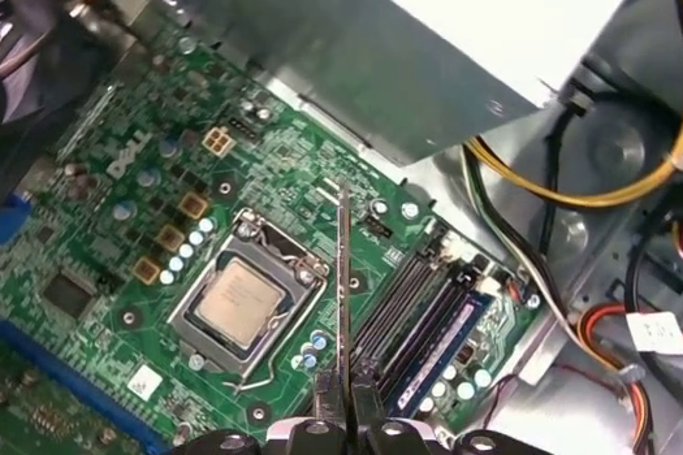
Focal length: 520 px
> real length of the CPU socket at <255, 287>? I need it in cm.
~6.8 cm.
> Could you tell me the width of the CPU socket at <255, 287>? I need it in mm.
~46 mm.
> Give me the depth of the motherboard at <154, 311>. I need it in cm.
~24.0 cm.
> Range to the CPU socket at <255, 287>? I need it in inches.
~9.2 in.
